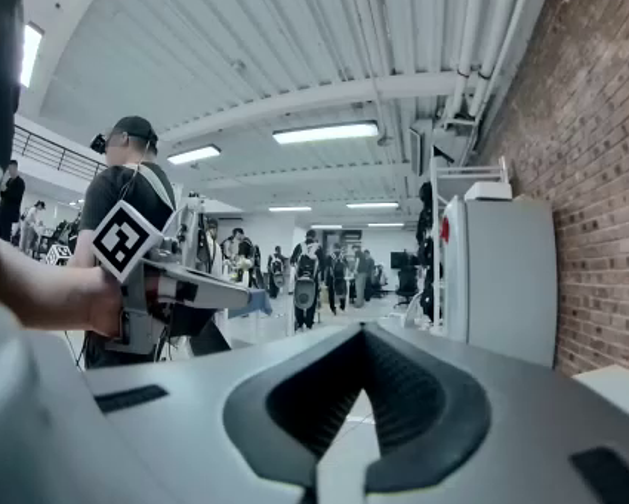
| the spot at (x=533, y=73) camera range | 2.2 ft. |
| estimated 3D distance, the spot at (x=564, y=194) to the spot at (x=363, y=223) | 11.0 ft. |
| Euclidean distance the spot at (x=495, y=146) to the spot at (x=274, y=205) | 12.3 ft. |
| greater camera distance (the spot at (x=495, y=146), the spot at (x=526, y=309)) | The spot at (x=495, y=146). |
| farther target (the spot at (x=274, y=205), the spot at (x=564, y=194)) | The spot at (x=274, y=205). |
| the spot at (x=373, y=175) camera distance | 11.5 ft. |
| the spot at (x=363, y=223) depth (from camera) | 13.0 ft. |
